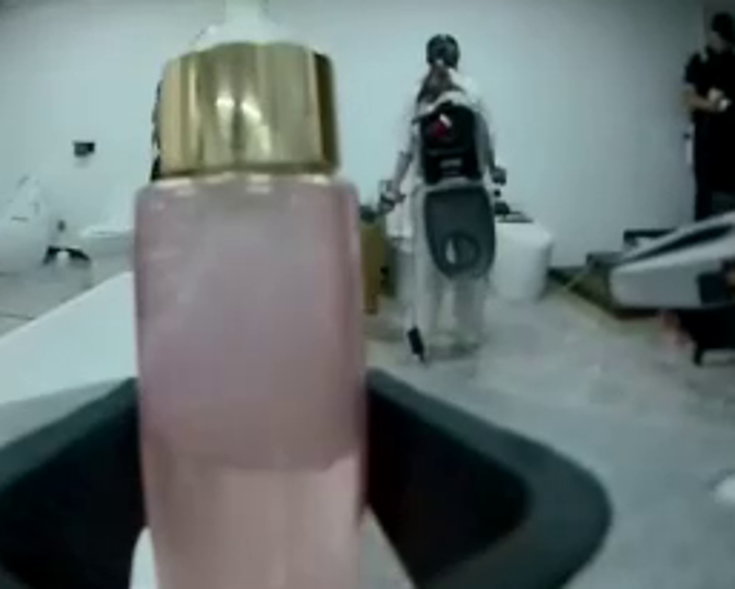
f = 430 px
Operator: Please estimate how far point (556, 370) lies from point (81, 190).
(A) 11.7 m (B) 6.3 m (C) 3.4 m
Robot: (C)
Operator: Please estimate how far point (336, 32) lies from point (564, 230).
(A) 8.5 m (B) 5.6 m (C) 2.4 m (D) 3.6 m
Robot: (C)
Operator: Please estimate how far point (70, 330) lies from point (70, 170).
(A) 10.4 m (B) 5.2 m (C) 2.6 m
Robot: (C)
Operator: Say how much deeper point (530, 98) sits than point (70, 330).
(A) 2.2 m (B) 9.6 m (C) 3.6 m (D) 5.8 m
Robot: (A)
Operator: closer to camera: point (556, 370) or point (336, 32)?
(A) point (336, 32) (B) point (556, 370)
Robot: (B)
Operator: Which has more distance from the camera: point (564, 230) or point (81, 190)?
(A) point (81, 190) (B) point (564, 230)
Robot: (B)
